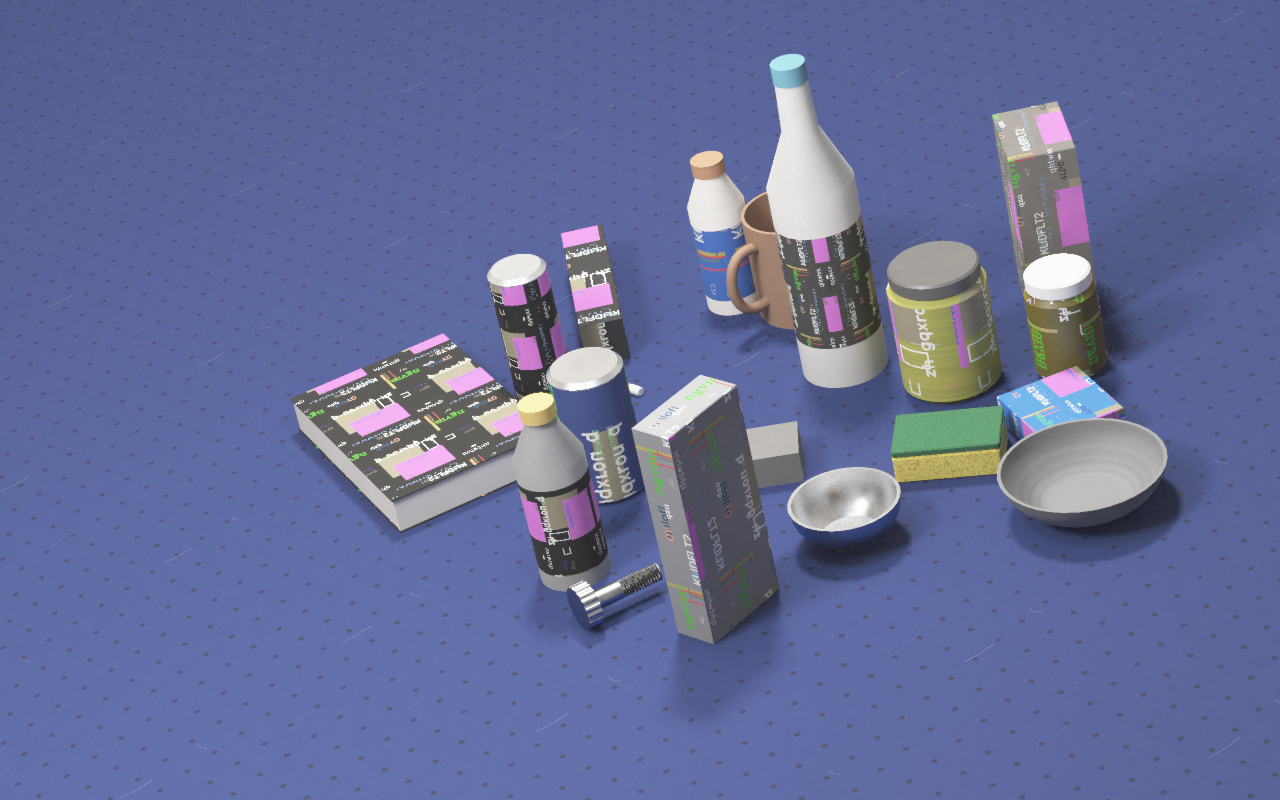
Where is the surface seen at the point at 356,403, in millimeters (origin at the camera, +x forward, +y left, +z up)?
(3460, 253, -3)

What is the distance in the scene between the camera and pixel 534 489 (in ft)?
10.330

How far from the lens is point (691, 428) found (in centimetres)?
300.9

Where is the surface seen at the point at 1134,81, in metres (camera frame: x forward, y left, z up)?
(3.770, -0.480, 0.309)

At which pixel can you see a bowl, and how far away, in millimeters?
(1083,471), 3191 millimeters

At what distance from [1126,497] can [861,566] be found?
22.2cm

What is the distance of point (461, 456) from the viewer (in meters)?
3.347

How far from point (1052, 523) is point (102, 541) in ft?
2.808

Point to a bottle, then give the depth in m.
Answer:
[718, 231], 3.488 m

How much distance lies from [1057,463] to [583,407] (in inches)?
15.62

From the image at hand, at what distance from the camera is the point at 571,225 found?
3.741 meters

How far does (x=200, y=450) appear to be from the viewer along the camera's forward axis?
138.19 inches

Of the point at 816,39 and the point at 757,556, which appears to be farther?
the point at 816,39

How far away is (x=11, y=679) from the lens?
10.649 ft

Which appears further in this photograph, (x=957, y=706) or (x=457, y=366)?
(x=457, y=366)

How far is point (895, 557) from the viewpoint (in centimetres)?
314.6

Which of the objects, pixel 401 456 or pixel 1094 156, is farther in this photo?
pixel 1094 156

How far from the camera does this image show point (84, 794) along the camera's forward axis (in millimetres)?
3082

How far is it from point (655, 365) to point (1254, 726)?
805 mm
